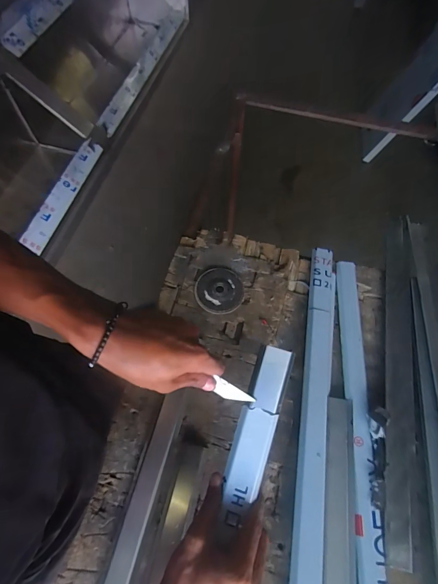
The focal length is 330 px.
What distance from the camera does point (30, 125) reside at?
73.59 inches

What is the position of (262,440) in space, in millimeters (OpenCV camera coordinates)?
(49, 165, 362)

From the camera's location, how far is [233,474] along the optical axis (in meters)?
0.362

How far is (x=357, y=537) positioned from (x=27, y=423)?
456 millimetres

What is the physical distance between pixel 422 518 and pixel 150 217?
5.246 feet

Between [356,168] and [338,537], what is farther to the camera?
[356,168]

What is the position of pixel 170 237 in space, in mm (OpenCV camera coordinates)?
(-260, -291, 1751)

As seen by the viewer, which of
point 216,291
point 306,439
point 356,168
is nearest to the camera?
point 306,439

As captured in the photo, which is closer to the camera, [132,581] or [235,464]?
[235,464]

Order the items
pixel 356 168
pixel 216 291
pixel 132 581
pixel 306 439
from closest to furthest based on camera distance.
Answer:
pixel 132 581 → pixel 306 439 → pixel 216 291 → pixel 356 168

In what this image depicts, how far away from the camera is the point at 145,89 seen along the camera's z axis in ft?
7.064

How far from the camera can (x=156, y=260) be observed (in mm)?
1752

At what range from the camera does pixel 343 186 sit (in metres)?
2.070

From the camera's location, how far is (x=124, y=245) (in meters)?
1.719

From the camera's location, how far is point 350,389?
1.808 feet

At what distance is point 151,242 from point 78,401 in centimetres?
141.0

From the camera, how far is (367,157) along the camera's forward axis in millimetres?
1899

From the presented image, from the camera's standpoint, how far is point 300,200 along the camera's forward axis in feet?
7.061

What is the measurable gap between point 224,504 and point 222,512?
0.037 ft

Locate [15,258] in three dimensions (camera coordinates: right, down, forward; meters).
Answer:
(-0.194, -0.032, 0.311)

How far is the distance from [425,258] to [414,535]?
1.580 ft

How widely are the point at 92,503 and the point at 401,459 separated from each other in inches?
18.50
